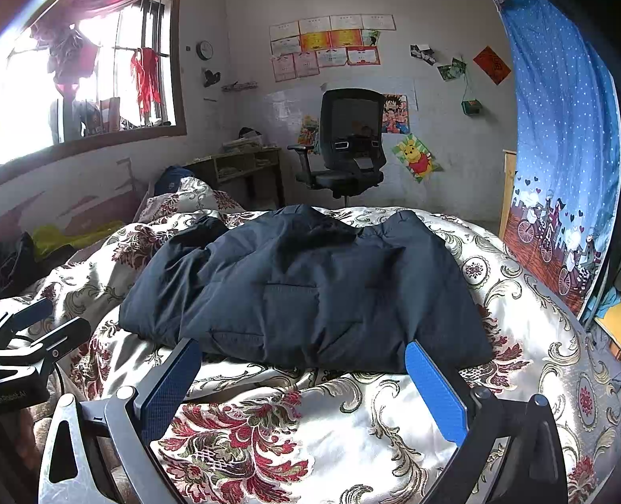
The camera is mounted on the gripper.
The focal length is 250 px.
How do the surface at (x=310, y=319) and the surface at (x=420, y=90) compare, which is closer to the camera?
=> surface at (x=310, y=319)
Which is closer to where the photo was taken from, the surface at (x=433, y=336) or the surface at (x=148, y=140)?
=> surface at (x=433, y=336)
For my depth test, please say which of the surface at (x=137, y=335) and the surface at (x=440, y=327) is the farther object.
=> surface at (x=137, y=335)
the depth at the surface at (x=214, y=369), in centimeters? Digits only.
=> 26.6
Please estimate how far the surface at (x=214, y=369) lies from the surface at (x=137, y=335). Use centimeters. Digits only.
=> 15.2
